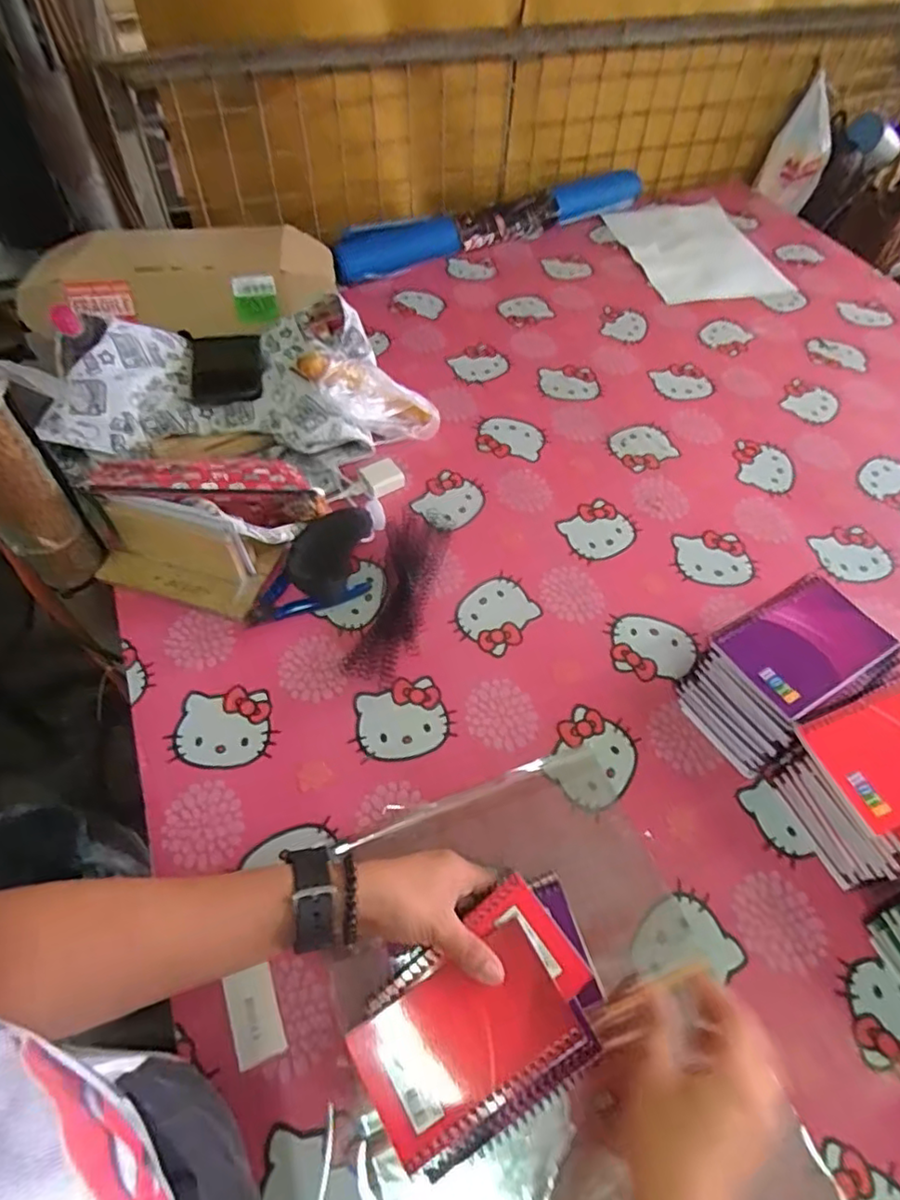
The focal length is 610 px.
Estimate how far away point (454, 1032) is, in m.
0.38
